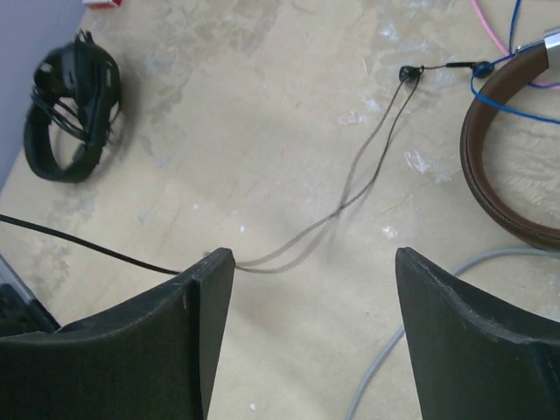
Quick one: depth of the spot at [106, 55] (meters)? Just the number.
0.515
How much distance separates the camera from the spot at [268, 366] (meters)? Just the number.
0.344
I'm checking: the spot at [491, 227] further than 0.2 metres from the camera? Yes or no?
Yes.
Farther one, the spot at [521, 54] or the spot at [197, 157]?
spot at [197, 157]
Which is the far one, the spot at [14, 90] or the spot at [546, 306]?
spot at [14, 90]
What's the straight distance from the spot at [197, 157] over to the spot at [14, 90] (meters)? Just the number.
0.425
